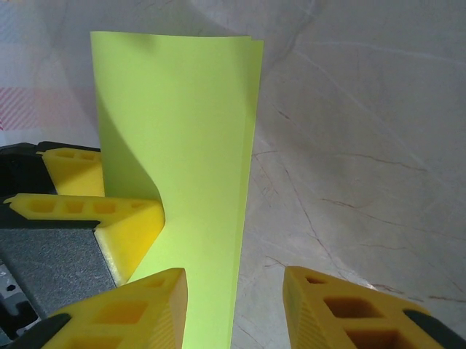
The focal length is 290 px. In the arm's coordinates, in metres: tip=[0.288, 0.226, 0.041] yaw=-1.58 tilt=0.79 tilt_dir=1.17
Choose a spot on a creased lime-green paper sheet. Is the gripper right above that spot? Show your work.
Creased lime-green paper sheet: pixel (177, 96)
Spot straight below the gripper: (286, 251)
Error right in the image ~ -0.047 m
Error up in the image ~ 0.064 m
Image right, in the arm's axes = (cos(yaw), sin(yaw)) = (cos(-1.58), sin(-1.58)) = (-0.009, -1.000)
Image up, in the arm's axes = (-sin(yaw), cos(yaw)) = (1.000, -0.009)
Move = error right * image right + error up * image up = -0.047 * (-0.009, -1.000) + 0.064 * (1.000, -0.009) = (0.064, 0.046) m
New position = tip + move = (0.288, 0.226) + (0.064, 0.046) = (0.352, 0.272) m
Distance to move = sqrt(0.064**2 + 0.046**2) = 0.079 m
Lined up (within 0.02 m)? 0.079 >= 0.02, so no
